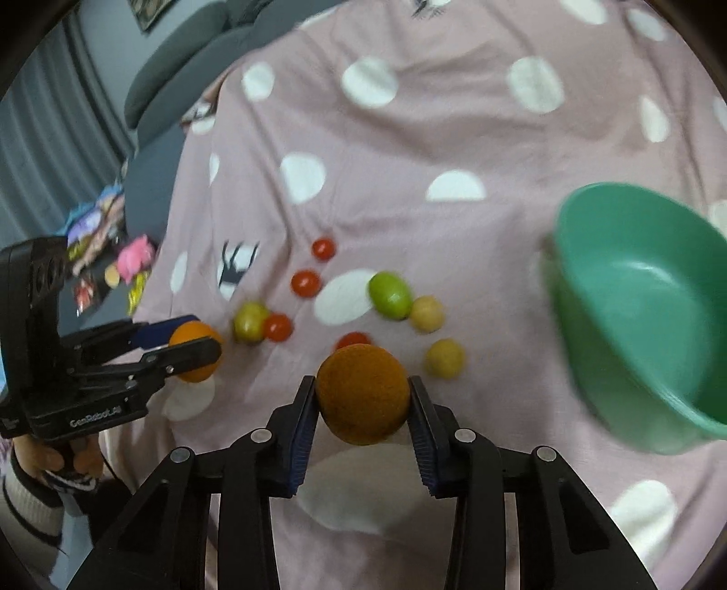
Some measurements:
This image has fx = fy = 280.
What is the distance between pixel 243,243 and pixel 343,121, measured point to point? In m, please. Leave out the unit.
0.212
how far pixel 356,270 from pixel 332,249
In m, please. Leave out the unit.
0.047
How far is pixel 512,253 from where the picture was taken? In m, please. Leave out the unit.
0.200
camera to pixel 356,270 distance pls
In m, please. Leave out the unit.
0.296
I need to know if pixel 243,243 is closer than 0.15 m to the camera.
No
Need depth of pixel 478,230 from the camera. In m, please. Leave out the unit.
0.249
